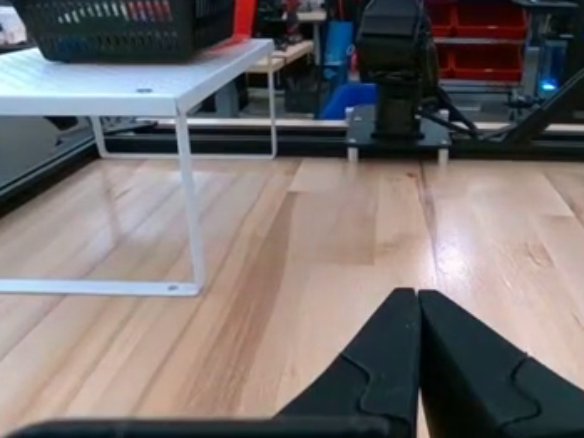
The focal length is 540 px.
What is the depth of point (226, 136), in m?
0.680
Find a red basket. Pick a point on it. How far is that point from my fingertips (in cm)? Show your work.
Where the fingertips would meet: pixel (419, 318), depth ~ 11.0 cm
Red basket: pixel (492, 19), depth ~ 348.2 cm
Forward = object depth - fingertip depth = 348.2 - 11.0 = 337.2 cm
Right of the fingertips ~ 78.6 cm
Down from the fingertips ~ -134.0 cm
Total distance = sqrt(forward**2 + right**2 + down**2) = sqrt(337.2**2 + 78.6**2 + (-134.0)**2) = 371.3 cm
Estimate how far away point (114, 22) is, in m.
0.401
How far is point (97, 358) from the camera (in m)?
0.312
